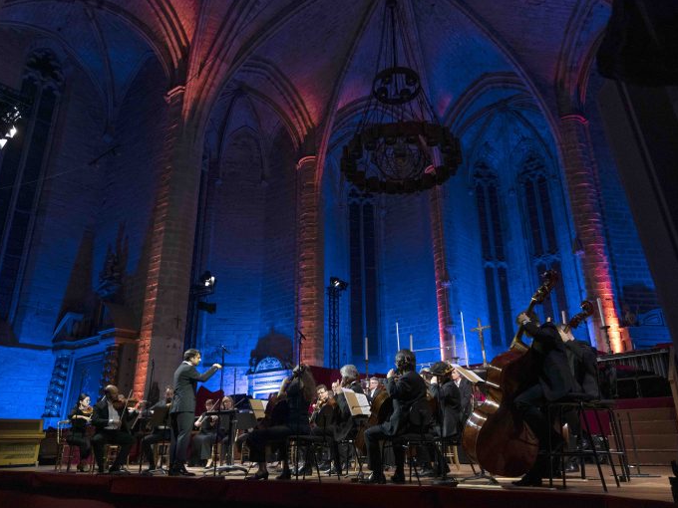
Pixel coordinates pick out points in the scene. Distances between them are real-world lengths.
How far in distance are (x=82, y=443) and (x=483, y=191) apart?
16.9 m

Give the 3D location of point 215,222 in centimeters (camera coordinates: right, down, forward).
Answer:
(-442, -113, 1828)

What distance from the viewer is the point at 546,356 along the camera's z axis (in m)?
4.04

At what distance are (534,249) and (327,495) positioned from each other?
1675 centimetres

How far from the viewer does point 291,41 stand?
16.1 meters

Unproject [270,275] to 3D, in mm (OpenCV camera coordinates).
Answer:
(-2378, 751, 17689)

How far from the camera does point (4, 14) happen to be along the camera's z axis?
1417 centimetres

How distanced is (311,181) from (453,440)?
499 inches

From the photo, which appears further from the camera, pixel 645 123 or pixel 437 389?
pixel 437 389

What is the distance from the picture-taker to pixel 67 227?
15.0 meters

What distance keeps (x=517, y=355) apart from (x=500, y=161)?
17.9m

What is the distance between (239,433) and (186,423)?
490cm

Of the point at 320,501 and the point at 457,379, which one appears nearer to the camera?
the point at 320,501

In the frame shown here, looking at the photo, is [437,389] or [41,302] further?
[41,302]

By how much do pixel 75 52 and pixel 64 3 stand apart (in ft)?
5.37

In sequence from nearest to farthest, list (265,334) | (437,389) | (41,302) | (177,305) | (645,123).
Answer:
(645,123) → (437,389) → (177,305) → (41,302) → (265,334)

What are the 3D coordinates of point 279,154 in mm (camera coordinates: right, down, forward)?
(-2244, -3766, 19217)

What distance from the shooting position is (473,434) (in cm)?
422

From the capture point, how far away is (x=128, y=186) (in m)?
14.6

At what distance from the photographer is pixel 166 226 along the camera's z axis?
12.1 meters

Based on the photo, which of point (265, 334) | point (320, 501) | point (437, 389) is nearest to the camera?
point (320, 501)

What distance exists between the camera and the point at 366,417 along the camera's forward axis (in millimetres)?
6063

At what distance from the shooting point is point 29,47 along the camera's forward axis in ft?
49.9
